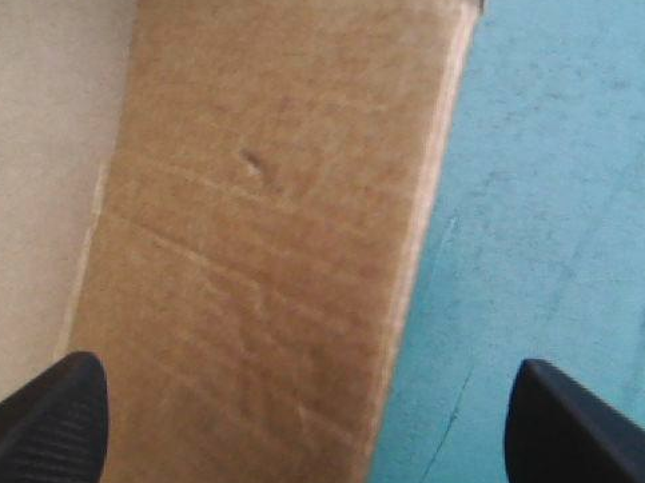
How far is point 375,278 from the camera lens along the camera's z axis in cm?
11.0

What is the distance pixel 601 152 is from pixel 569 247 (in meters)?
0.032

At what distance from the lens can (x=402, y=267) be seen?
10.8cm

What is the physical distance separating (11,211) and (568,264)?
0.605ft

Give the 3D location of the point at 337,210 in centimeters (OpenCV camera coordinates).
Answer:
(0.3, -0.6, 11.8)

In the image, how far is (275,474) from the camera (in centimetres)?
12.1

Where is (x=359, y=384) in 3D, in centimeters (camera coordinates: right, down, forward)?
(0.6, 2.4, 11.1)

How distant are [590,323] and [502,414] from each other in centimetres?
4.2

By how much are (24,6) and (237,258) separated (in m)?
0.137

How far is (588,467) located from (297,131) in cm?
7.4

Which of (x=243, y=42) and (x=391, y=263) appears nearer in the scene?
(x=391, y=263)

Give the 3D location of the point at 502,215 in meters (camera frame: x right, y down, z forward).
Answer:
(0.059, -0.009, 0.219)

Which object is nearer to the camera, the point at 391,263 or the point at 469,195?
the point at 391,263

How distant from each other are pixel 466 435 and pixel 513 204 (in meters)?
0.078

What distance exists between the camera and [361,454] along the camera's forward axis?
0.361 feet

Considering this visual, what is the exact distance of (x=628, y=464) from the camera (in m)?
0.086

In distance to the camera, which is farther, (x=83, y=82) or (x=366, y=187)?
(x=83, y=82)

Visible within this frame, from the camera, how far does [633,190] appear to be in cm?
22.0

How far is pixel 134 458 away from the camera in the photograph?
152 mm

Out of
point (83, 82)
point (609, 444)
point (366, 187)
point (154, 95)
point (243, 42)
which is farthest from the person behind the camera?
point (83, 82)

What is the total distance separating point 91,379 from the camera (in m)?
0.111

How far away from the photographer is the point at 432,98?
10.7 cm

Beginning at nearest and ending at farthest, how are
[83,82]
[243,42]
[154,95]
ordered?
1. [243,42]
2. [154,95]
3. [83,82]
